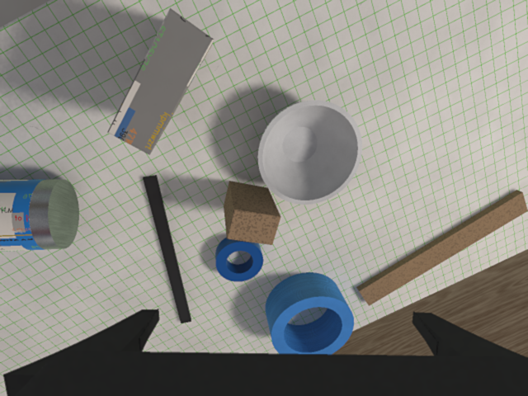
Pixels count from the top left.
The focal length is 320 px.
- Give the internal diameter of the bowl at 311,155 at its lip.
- 95 mm
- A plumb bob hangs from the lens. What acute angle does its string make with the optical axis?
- 25 degrees
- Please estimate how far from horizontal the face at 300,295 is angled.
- 89 degrees
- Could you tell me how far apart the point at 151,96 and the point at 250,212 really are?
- 135 mm
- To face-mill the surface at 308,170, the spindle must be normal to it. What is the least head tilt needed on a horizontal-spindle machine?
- 45 degrees
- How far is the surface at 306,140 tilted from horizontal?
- 0 degrees
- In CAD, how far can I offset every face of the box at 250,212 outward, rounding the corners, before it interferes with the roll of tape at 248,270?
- 32 mm
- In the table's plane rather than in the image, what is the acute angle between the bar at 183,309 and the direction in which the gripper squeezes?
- 85 degrees
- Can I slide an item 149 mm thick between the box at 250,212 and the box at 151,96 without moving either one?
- no
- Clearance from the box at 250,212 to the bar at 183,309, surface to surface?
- 65 mm
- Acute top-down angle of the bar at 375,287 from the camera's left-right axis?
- 33 degrees
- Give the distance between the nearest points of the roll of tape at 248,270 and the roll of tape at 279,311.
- 45 mm
